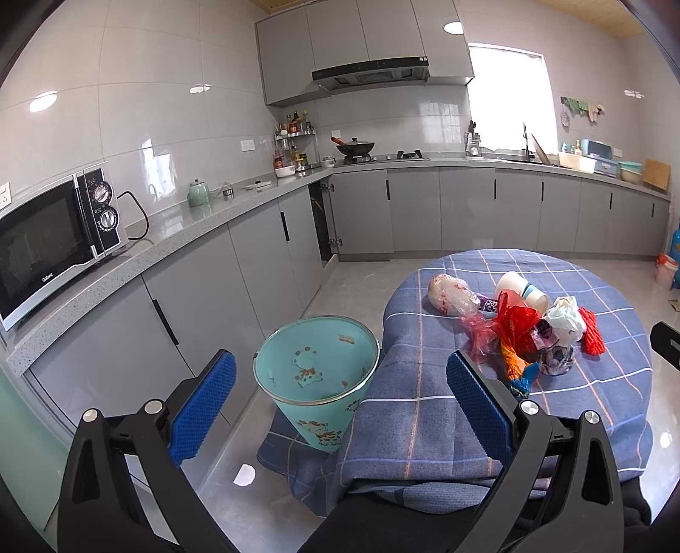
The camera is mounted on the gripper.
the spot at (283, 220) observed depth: 1.23 meters.
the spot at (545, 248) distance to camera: 1.66 meters.
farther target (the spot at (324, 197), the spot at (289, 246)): The spot at (324, 197).
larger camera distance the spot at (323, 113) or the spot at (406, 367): The spot at (323, 113).
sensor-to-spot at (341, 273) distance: 2.00 meters.
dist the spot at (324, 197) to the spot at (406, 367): 1.78 meters.
